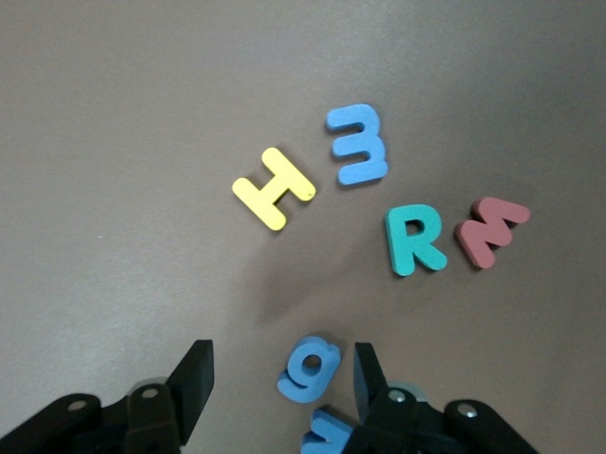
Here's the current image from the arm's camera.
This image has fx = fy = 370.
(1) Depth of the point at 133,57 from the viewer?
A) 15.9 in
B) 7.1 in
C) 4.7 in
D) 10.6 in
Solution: B
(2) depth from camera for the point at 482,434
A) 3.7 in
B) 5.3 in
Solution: A
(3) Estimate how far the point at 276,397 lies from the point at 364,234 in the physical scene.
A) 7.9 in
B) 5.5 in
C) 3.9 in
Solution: C
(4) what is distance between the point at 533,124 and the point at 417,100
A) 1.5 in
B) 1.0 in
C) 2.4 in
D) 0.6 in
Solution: C
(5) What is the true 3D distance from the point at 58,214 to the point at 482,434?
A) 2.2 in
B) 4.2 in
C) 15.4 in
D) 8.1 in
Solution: D
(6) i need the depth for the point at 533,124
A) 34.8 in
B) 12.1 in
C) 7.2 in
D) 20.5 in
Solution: C
